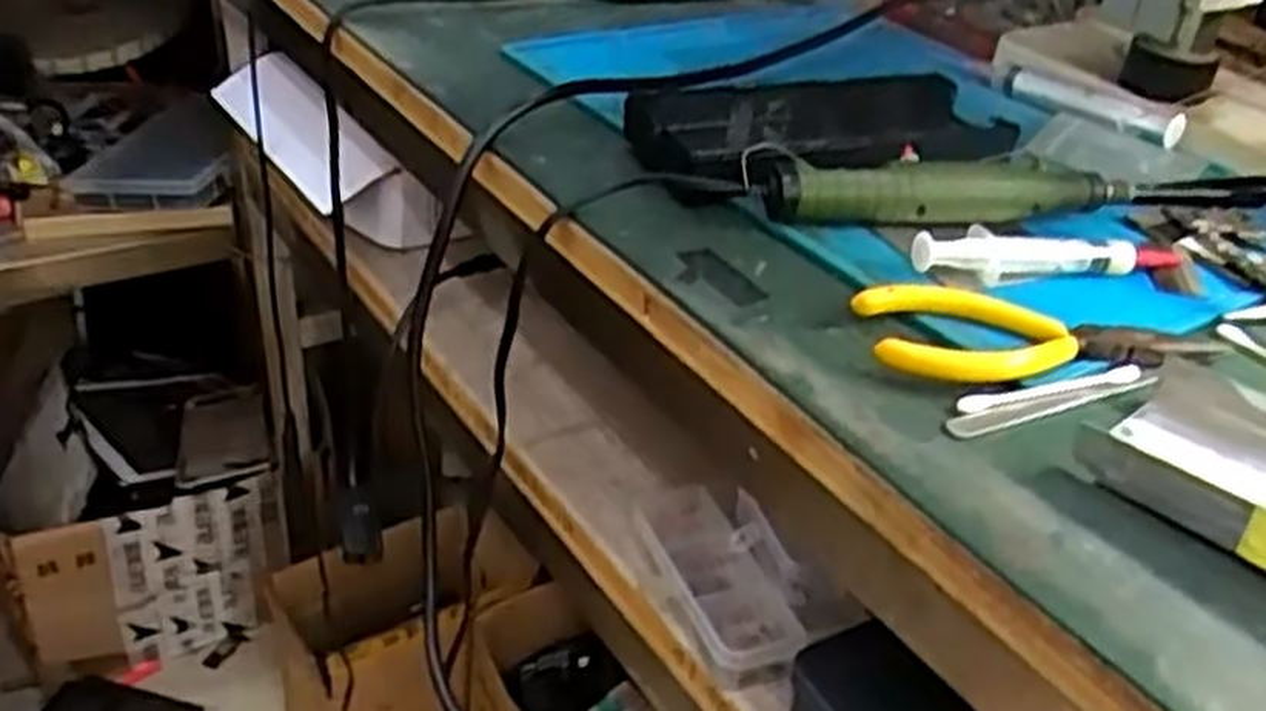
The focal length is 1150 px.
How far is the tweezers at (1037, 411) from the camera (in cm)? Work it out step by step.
Edges: (943, 428), (1155, 383)
True size across the view ≈ 7.0 cm
Size in pixels = sqrt((1155 - 943)^2 + (428 - 383)^2) = 217 px
Distance = focal length * true size / size in pixels = 1150 * 7.0 / 217 = 37.1 cm
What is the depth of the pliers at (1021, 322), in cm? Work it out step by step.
Edges: (856, 292), (1220, 352)
True size across the view ≈ 12.7 cm
Size in pixels = sqrt((1220 - 856)^2 + (352 - 292)^2) = 369 px
Distance = focal length * true size / size in pixels = 1150 * 12.7 / 369 = 39.6 cm
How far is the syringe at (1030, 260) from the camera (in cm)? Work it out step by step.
Edges: (912, 239), (1176, 267)
True size across the view ≈ 10.3 cm
Size in pixels = sqrt((1176 - 912)^2 + (267 - 239)^2) = 265 px
Distance = focal length * true size / size in pixels = 1150 * 10.3 / 265 = 44.7 cm
